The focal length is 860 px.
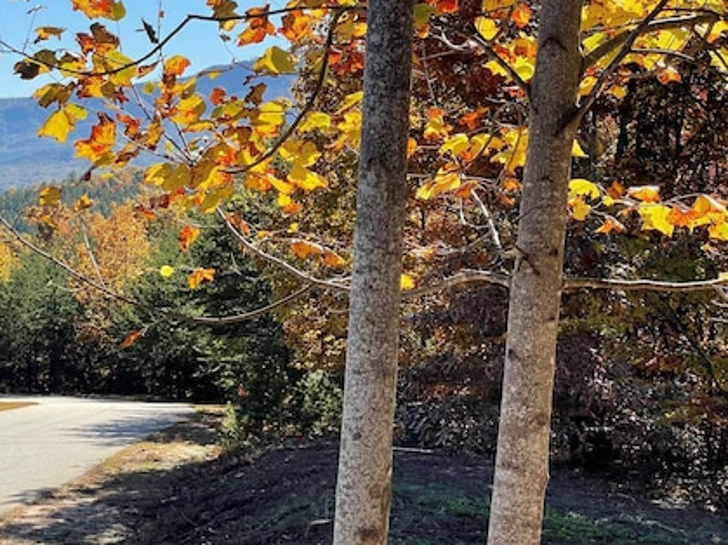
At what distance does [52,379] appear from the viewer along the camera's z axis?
1573 inches

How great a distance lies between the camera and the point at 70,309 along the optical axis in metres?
37.3

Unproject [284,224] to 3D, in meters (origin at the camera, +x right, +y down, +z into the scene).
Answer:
(-0.93, -0.55, 9.97)

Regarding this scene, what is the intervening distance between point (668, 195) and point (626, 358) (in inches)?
70.2

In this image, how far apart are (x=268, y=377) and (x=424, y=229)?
808 cm

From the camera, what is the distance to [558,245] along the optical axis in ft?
6.31

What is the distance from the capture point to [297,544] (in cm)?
631

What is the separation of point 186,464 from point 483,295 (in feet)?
27.7

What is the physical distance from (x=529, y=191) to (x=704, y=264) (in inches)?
270

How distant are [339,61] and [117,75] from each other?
830 mm

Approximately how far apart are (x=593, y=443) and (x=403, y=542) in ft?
16.2

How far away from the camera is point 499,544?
1.92 meters

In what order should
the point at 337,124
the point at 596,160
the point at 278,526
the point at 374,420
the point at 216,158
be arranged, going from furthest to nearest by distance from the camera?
the point at 596,160 → the point at 278,526 → the point at 337,124 → the point at 216,158 → the point at 374,420

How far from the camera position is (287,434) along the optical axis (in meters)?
15.1

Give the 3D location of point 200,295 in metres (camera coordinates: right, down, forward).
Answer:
(-3.72, 0.53, 19.36)

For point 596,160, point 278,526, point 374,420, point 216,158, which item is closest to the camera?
point 374,420

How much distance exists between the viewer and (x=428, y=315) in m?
8.87

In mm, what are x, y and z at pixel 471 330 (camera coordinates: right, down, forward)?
(1081, 589, 8712)

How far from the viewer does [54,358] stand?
39250 mm

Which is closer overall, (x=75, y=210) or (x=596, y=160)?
(x=75, y=210)

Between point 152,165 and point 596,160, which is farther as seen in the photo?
point 596,160

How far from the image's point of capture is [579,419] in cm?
1007

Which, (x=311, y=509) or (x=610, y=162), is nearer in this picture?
(x=311, y=509)
